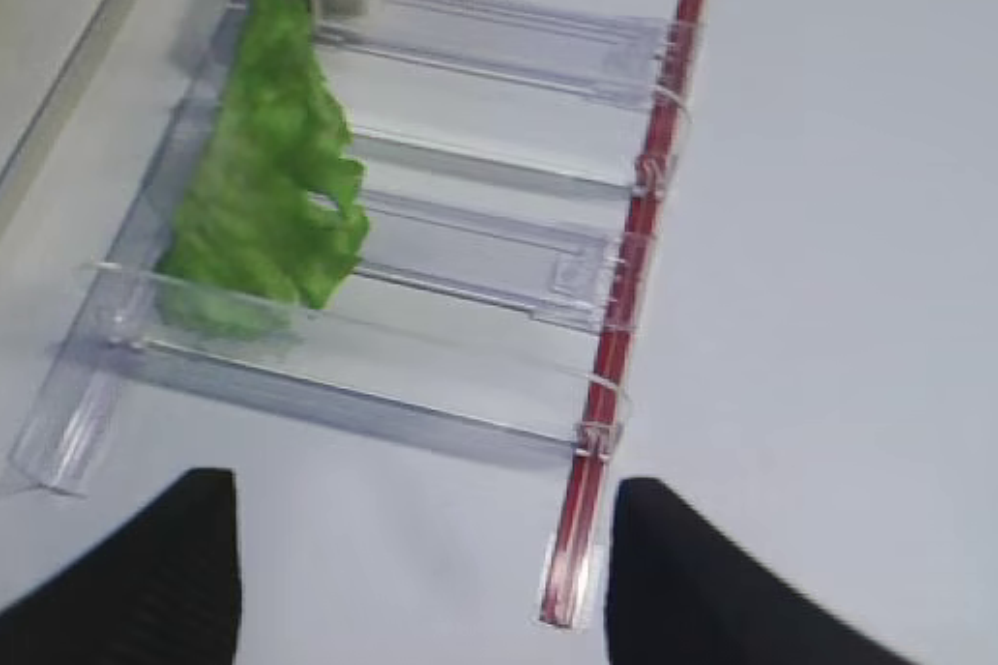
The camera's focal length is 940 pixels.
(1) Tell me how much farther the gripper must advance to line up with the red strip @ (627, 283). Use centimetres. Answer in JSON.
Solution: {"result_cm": 21.5}
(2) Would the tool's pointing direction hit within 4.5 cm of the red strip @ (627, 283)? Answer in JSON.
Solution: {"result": false}
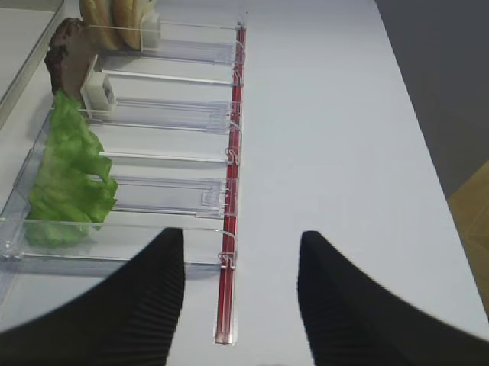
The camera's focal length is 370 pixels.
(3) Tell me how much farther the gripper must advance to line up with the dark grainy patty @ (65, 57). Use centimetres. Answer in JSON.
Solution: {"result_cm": 21.9}
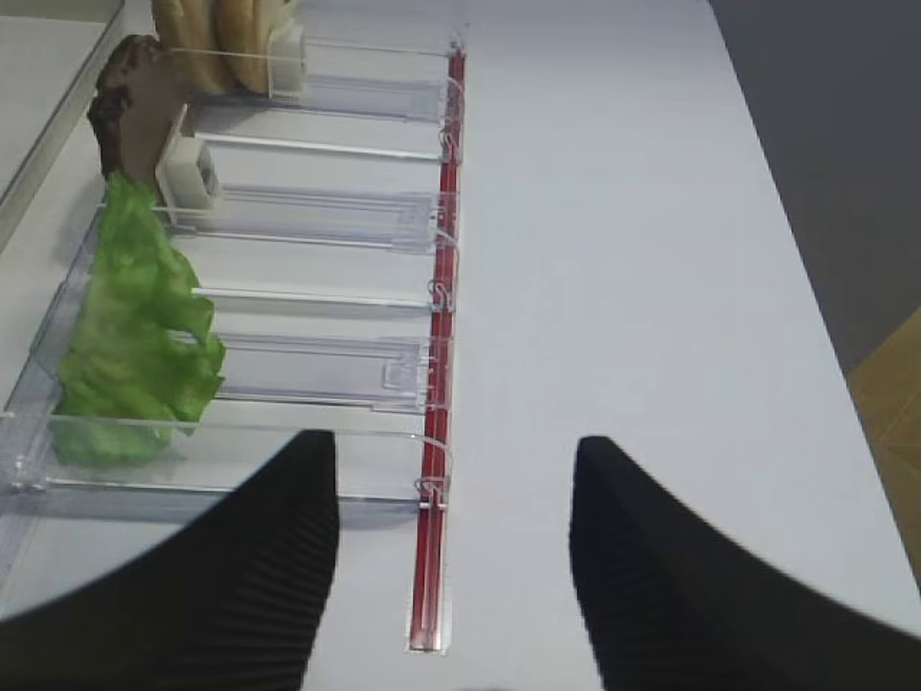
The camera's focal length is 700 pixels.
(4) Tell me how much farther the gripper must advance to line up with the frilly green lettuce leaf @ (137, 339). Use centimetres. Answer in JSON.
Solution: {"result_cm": 14.2}
